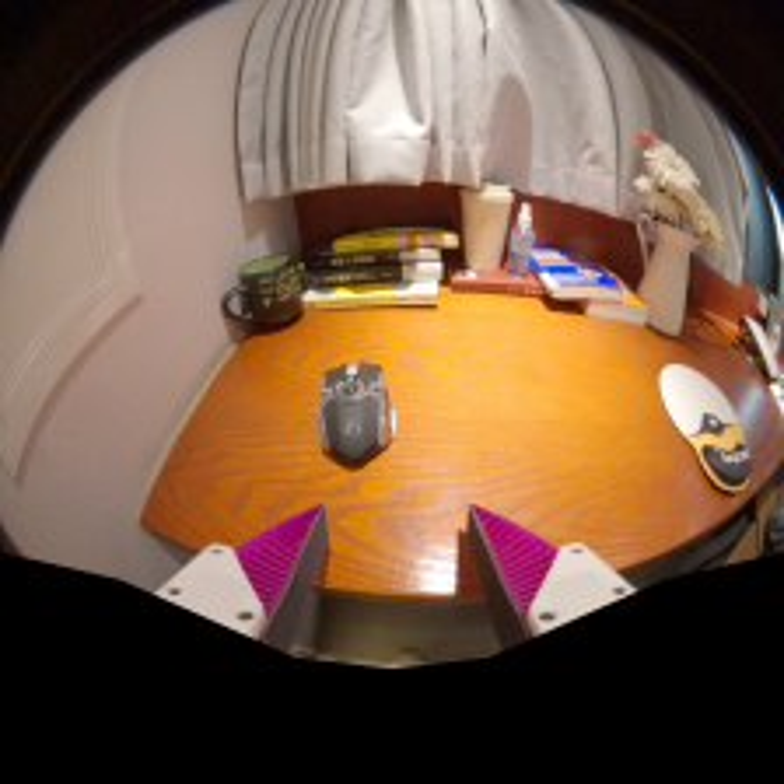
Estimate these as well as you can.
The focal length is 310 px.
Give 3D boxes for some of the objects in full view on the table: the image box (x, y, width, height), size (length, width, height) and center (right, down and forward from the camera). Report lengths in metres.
black computer mouse: [318, 364, 78, 98]; [0.102, 0.066, 0.036]; [-0.032, 0.019, 0.281] m

